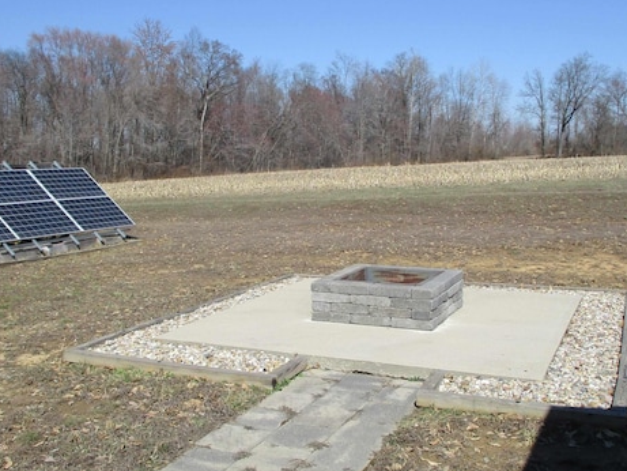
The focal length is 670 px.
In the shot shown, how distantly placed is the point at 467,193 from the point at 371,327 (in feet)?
56.4

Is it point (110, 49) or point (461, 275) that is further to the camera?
point (110, 49)

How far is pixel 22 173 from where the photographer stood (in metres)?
16.3

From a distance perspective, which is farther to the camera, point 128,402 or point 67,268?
point 67,268

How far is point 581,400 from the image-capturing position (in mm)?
5137

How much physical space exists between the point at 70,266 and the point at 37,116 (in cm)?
4238

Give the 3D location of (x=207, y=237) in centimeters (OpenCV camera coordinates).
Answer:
(-264, 5, 1670)

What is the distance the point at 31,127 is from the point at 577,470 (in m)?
52.4

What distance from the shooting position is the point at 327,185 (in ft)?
103

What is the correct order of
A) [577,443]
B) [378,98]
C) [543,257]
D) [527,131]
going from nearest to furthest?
[577,443]
[543,257]
[378,98]
[527,131]

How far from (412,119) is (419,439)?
62.7 meters

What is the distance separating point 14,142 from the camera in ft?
161

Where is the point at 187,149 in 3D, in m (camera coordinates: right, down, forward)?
(-10.36, -7.06, 55.02)

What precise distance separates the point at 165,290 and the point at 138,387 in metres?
4.43

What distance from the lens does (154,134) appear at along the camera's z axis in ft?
177

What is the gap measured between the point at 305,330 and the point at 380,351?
1.17m

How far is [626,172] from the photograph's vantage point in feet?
98.1

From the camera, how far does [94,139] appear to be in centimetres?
5166

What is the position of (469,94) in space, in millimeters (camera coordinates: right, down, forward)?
(16373, -14741, 71345)

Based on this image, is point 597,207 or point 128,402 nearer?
point 128,402

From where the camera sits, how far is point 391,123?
6412 centimetres

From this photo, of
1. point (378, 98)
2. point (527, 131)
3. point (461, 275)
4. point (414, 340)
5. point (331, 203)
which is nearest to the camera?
point (414, 340)

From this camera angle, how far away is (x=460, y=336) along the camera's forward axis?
274 inches
